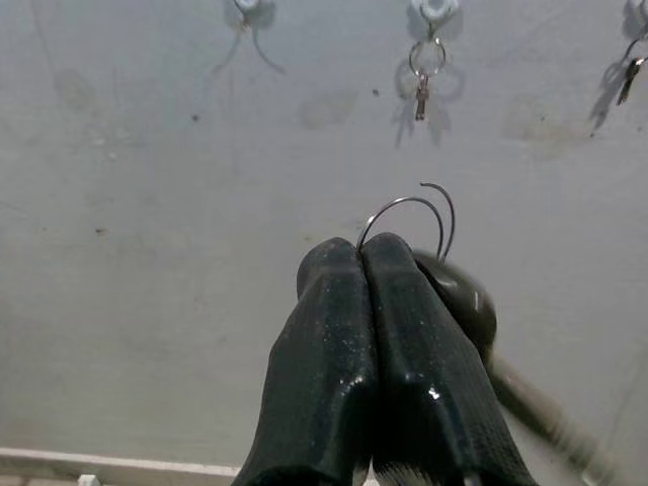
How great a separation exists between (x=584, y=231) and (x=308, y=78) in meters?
0.434

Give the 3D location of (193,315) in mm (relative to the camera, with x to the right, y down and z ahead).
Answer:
(-227, 138, 716)

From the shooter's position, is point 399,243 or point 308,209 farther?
point 308,209

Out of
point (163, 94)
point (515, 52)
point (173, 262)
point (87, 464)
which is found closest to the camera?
point (515, 52)

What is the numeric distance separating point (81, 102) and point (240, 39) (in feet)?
0.841

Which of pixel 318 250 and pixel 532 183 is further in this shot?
pixel 532 183

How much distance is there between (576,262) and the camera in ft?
1.935

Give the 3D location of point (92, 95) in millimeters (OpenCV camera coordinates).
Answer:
(-327, -199, 577)

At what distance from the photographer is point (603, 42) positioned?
0.471 metres

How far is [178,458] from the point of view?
0.876 m

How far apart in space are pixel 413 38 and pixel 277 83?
0.178m

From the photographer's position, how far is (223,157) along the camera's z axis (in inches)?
23.20

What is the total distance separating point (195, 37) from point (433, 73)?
305 mm

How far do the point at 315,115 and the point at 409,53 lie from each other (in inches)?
5.51

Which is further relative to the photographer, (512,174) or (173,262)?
(173,262)

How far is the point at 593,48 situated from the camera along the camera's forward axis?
47.4 centimetres

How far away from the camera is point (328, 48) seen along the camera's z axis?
508mm

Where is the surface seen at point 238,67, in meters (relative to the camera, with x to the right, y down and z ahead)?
(-0.111, -0.221, 0.533)

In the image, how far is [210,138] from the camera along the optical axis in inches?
22.82

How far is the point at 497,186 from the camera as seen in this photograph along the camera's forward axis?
552mm

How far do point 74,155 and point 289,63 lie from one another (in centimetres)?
36.2

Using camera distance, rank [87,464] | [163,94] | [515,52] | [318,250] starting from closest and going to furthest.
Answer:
[318,250]
[515,52]
[163,94]
[87,464]

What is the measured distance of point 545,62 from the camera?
48.5 cm
